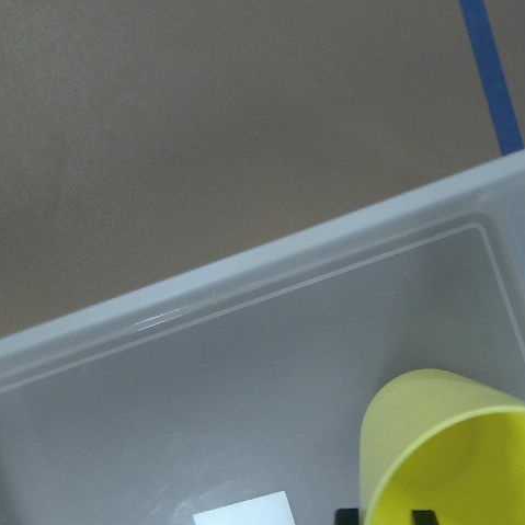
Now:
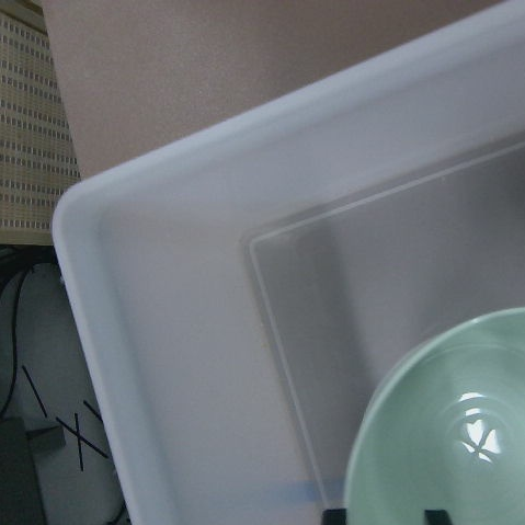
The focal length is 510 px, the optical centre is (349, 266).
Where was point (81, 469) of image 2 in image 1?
out of view
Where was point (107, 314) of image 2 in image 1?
out of view
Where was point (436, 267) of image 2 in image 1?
[84, 450]
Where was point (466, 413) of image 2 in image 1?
out of view
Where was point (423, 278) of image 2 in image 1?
[72, 460]
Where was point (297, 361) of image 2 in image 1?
out of view
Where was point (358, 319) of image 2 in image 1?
[14, 500]
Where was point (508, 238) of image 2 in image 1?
[146, 422]
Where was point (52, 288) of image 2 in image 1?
out of view
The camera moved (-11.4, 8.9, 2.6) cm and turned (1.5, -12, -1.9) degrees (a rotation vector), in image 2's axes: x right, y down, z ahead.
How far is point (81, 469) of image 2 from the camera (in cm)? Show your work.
In image 1: out of view, so can't triangulate
Depth by eye ≈ 117.0 cm
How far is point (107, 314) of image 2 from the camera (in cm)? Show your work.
In image 1: out of view, so can't triangulate
Depth by eye ≈ 16.4 cm
